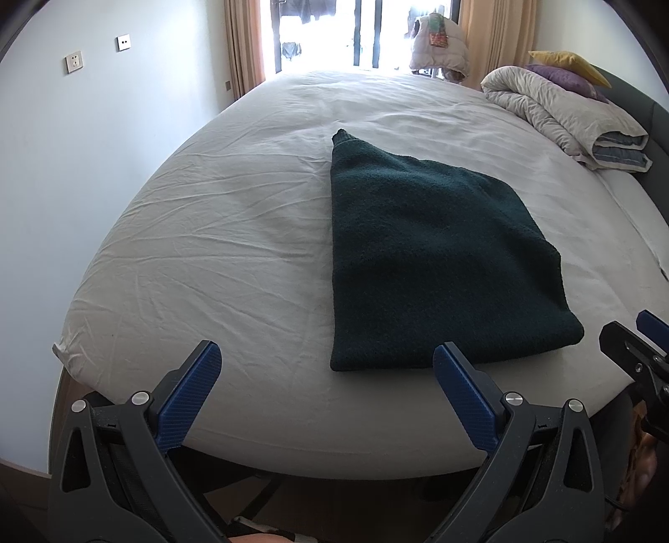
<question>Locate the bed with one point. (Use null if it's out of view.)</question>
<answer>(208,234)</answer>
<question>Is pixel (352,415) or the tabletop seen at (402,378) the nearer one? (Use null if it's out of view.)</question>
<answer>null</answer>
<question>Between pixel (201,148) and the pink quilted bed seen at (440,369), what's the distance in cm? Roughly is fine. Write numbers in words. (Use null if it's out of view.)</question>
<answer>null</answer>
